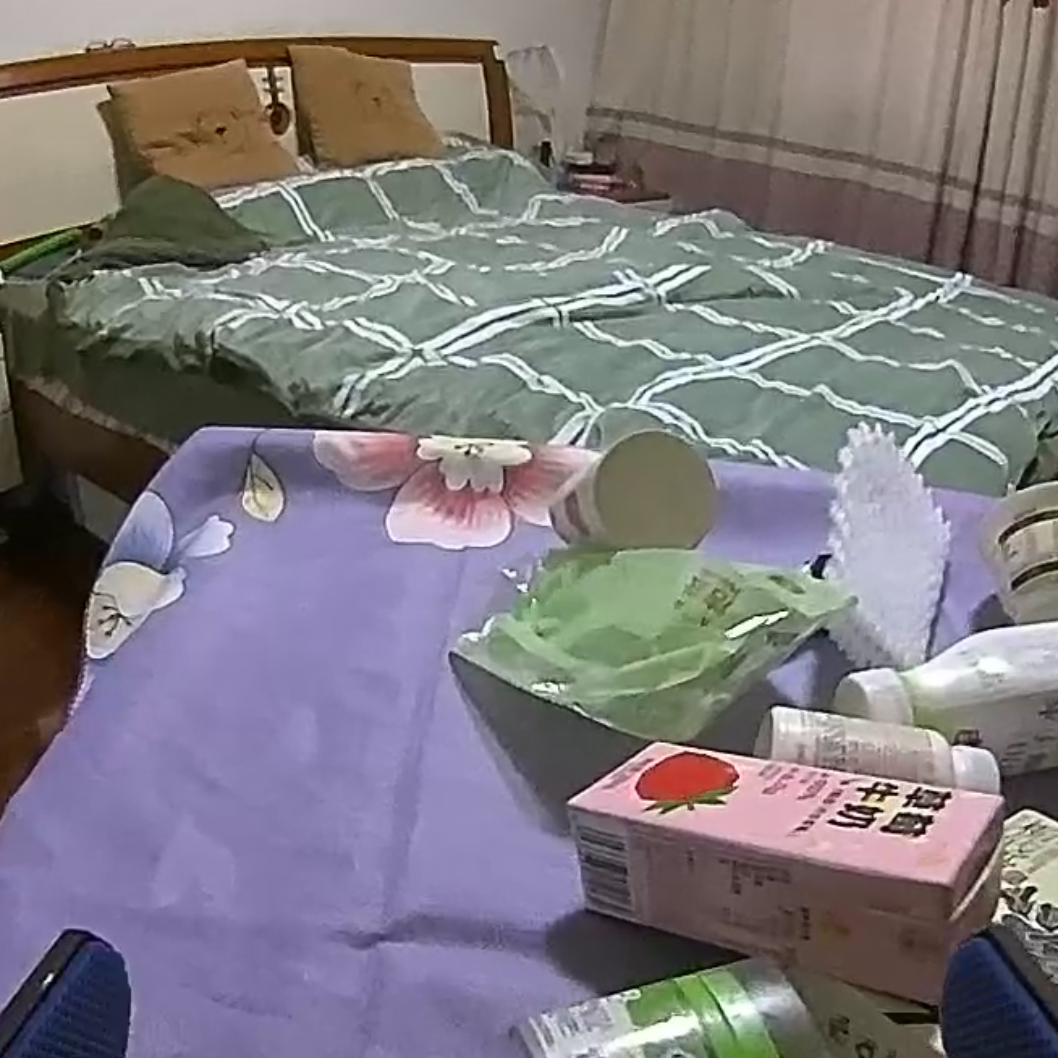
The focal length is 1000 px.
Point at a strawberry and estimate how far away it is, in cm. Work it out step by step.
Location: (677, 783)
Edge pixels: (635, 790), (737, 770)
Apparent size = sqrt((737 - 635)^2 + (790 - 770)^2) = 104 px
Real size ≈ 3.1 cm
Depth = focal length * real size / apparent size = 1000 * 3.1 / 104 = 29.8 cm
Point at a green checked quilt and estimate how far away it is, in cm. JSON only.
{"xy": [452, 295], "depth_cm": 153.8}
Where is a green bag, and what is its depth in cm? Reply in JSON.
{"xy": [641, 638], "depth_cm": 35.1}
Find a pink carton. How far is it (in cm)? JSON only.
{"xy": [856, 879], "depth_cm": 23.4}
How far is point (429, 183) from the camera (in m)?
2.306
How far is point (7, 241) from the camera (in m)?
1.899
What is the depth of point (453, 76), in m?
2.706
